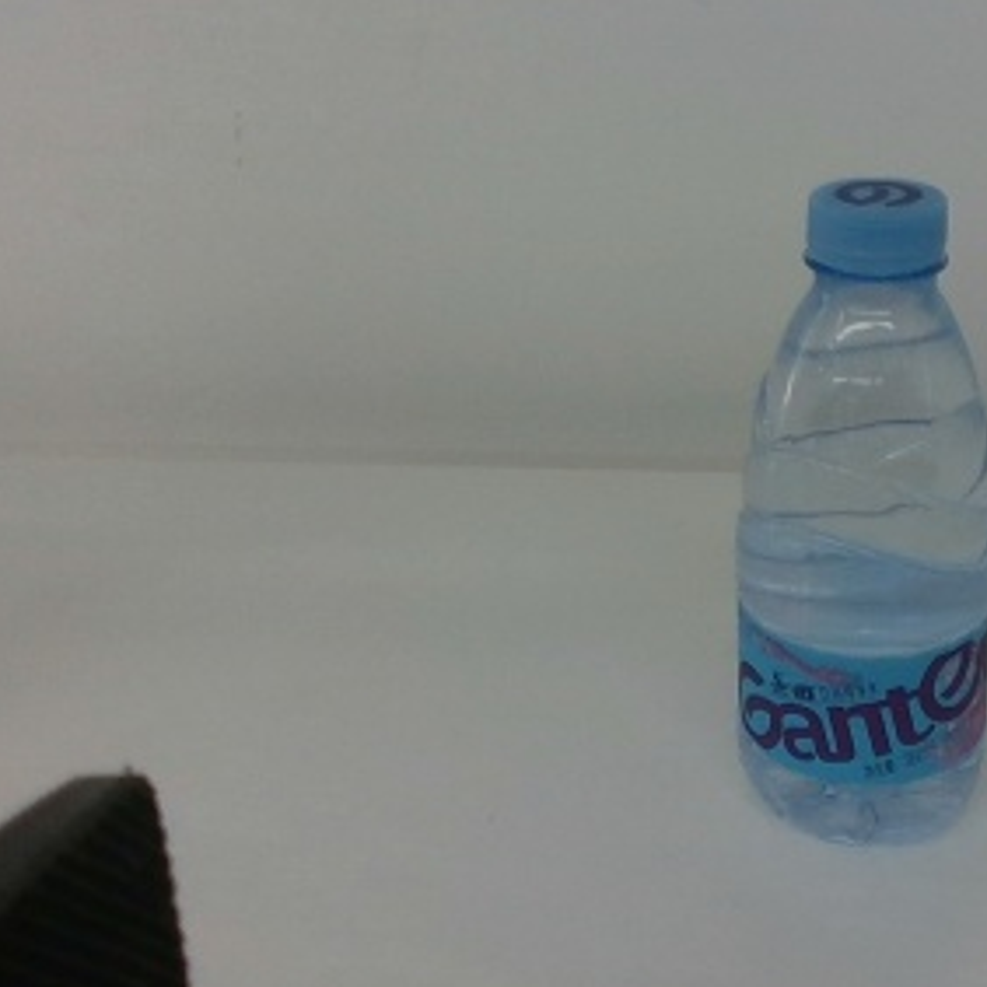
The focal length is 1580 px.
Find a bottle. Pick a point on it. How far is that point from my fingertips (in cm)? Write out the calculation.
Where the fingertips would meet: pixel (780, 914), depth: about 11.9 cm
Bottle: pixel (866, 519), depth: about 34.9 cm
Forward = object depth - fingertip depth = 34.9 - 11.9 = 23.0 cm
Right of the fingertips: about 3.3 cm
Down from the fingertips: about -2.5 cm
Straight-line distance = sqrt(forward^2 + right^2 + down^2) = sqrt(23.0^2 + 3.3^2 + (-2.5)^2) = 23.4 cm
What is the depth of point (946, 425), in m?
0.35
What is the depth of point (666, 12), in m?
0.58
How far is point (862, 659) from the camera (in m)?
0.36
